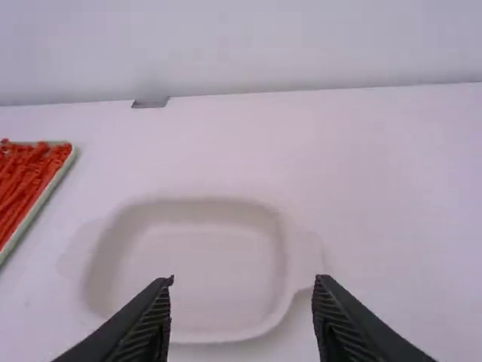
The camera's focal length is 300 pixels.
Relative to my fingertips, how far to the side is the empty dish near (192, 261) (cm)? 5.3 cm left.
How far must I push the gripper forward so the fingertips line up with the empty dish near (192, 261) (cm)? Roughly 16.9 cm.
